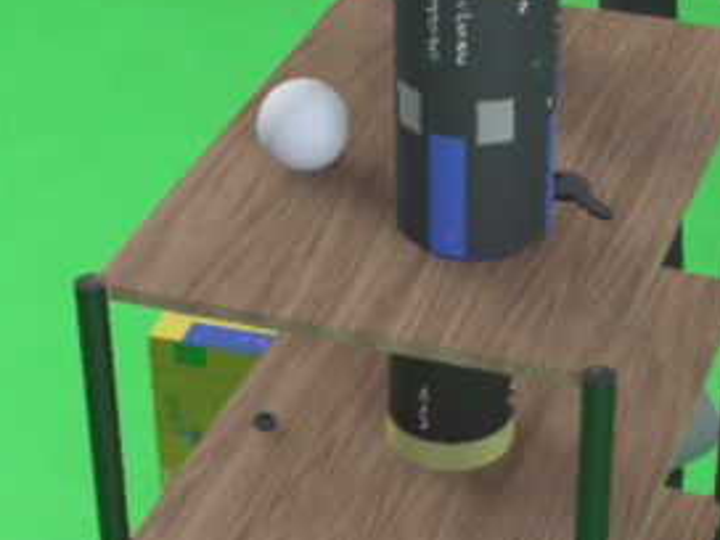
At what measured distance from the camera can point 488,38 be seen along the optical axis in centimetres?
88.6

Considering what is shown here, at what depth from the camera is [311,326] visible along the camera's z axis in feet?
2.983

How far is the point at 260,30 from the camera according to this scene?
8.096ft

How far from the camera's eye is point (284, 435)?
3.566 ft
